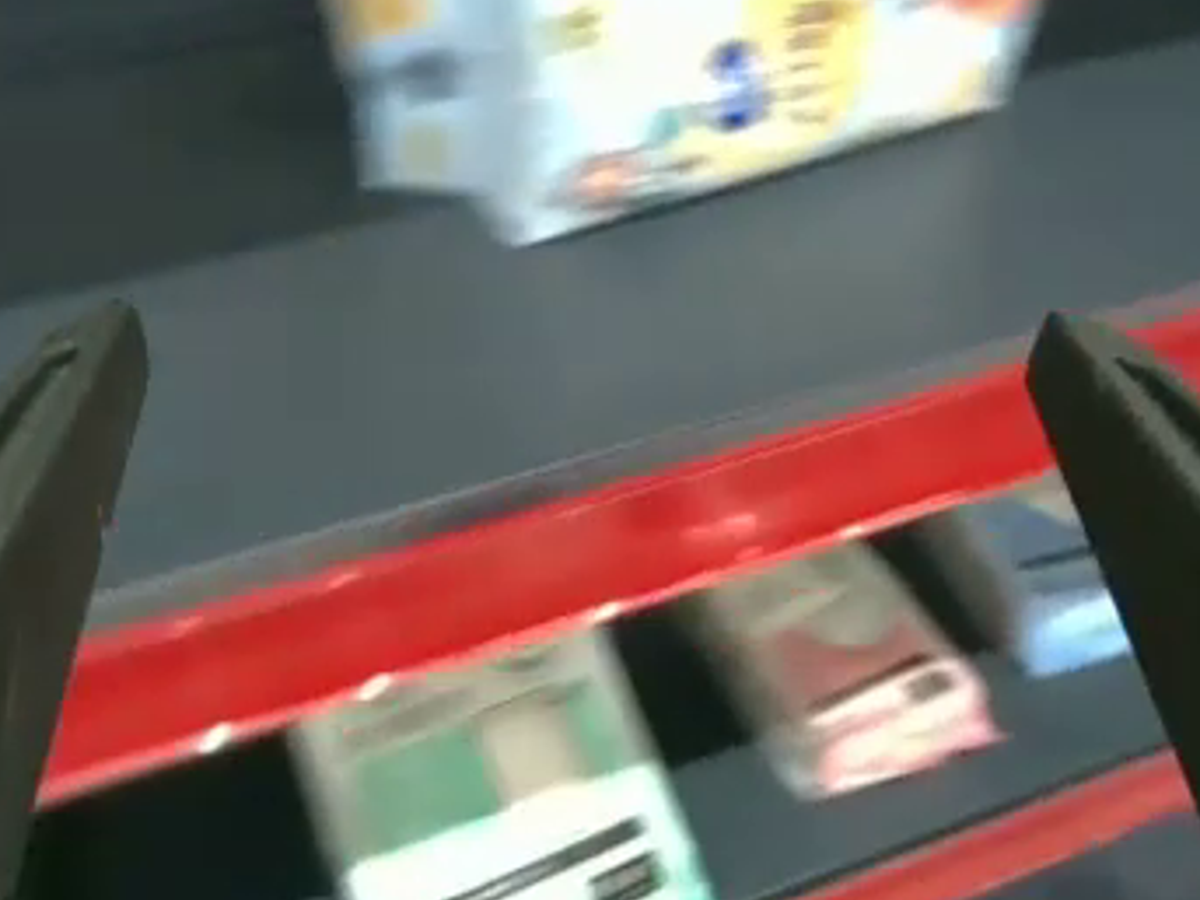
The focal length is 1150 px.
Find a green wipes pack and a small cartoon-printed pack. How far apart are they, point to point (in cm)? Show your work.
Green wipes pack: pixel (491, 796), depth ≈ 61.5 cm
Small cartoon-printed pack: pixel (687, 15), depth ≈ 35.9 cm
Difference across the image ≈ 34.2 cm
Depth difference = 61.5 − 35.9 = 25.6 cm
Distance = √(difference across the image² + depth difference²) = √(34.2² + 25.6²) = 42.7 cm
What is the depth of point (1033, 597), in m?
0.725
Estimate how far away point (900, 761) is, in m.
0.676
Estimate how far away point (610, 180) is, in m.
0.388
